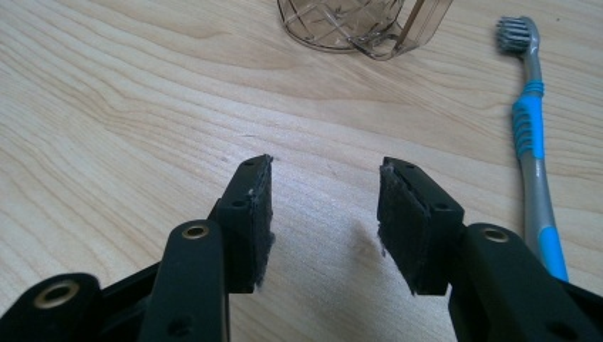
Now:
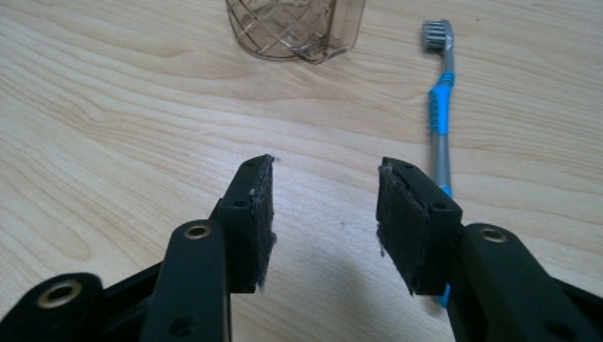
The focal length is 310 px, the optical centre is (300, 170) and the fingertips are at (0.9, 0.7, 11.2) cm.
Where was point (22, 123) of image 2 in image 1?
[29, 107]
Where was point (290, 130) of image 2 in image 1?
[349, 138]
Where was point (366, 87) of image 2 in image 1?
[435, 91]
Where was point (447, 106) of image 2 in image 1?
[541, 123]
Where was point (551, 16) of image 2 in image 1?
out of view
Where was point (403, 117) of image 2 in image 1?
[481, 131]
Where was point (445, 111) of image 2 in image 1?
[540, 130]
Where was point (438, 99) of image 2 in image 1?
[530, 113]
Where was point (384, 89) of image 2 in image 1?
[456, 95]
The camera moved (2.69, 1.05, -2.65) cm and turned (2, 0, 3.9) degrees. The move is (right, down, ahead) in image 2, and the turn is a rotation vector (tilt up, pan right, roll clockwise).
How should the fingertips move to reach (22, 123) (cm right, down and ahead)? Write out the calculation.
Same point in image 1: (29, 107)
Lens distortion: small
Without the rotation = (29, 107) rotated by (-2, 0, -3.9) degrees = (27, 137)
Shift in y = 137 - 123 = 14 px
Pixels from centre = 137 - 170 = -33 px
Depth = (focal length · move down - pixels from centre · move ahead) / shift = (310 · 1.05 - (-33) · (-2.65)) / 14 = (325.5 - 87.45) / 14 = 238.05 / 14 = 17.0 cm
Right of the camera ≈ -15.4 cm
Down from the camera ≈ -2.6 cm
From the fingertips = (right, down, depth) - fingertips = (-15.4, -2.6, 17.0) - (0.9, 0.7, 11.2) = (-16.3, -3.3, 5.8) cm
Between the fingers? no
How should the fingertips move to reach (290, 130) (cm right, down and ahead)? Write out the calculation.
Same point in image 1: (349, 138)
Lens distortion: small
Without the rotation = (349, 138) rotated by (-2, 0, -3.9) degrees = (347, 146)
Shift in x = 347 - 290 = 57 px
Pixels from centre = 347 - 300 = 47 px
Depth = (focal length · move right - pixels from centre · move ahead) / shift = (310 · 2.69 - 47 · (-2.65)) / 57 = (833.9 - (-124.55)) / 57 = 958.45 / 57 = 16.8 cm
Right of the camera = (x - centre x) · depth / focal length = (290 - 300) · 16.8 / 310 = -0.5 cm
Down from the camera = (y - centre y) · depth / focal length = (130 - 170) · 16.8 / 310 = -2.2 cm
From the fingertips = (right, down, depth) - fingertips = (-0.5, -2.2, 16.8) - (0.9, 0.7, 11.2) = (-1.4, -2.9, 5.6) cm
Between the fingers? no
